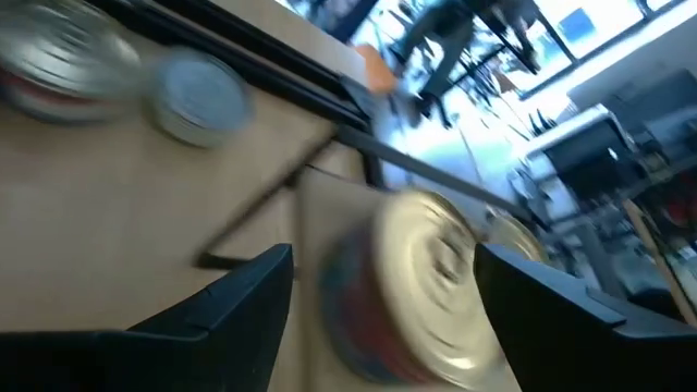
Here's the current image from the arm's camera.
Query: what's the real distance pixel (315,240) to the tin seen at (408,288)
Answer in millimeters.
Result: 52 mm
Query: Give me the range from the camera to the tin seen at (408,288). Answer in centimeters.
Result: 14.0 cm
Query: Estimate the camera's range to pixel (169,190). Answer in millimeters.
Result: 284 mm
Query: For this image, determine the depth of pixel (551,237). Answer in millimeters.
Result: 3068 mm
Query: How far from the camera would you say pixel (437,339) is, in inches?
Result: 5.4 in
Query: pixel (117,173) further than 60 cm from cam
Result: no
